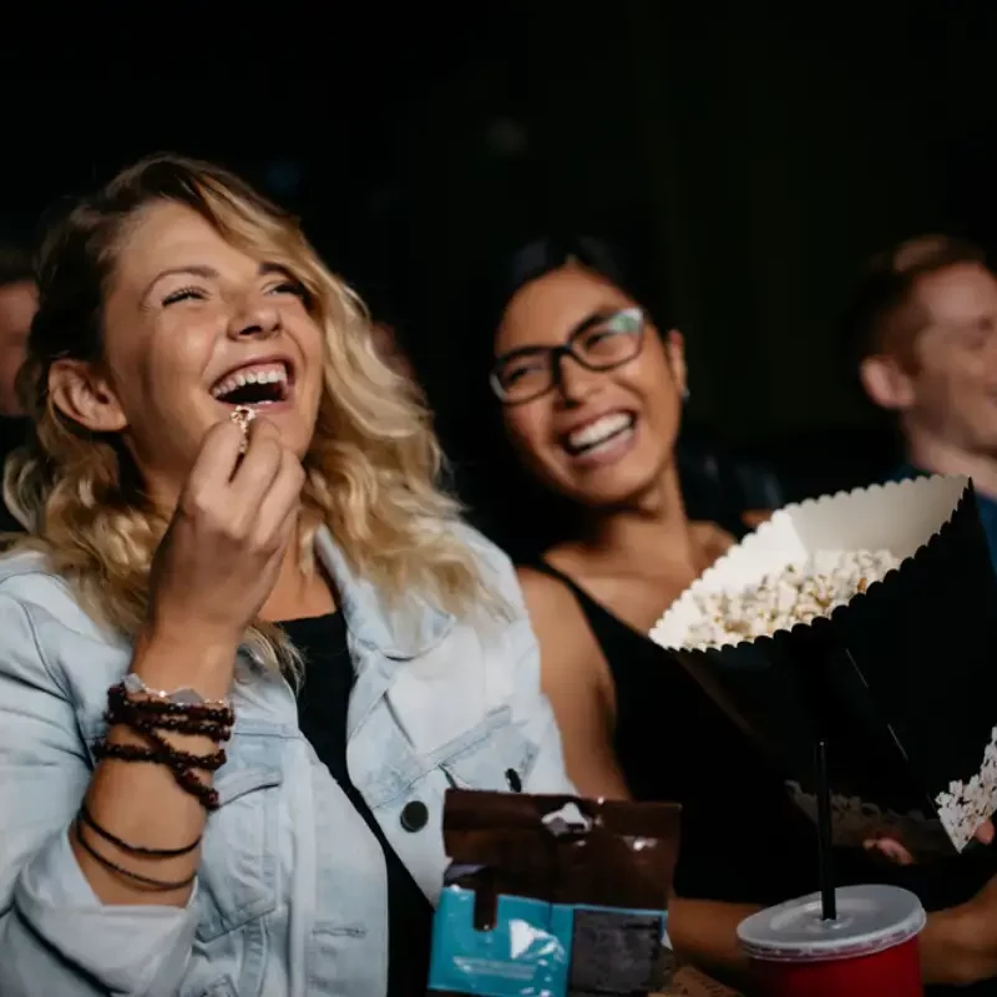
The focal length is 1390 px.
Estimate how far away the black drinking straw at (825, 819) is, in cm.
114.8
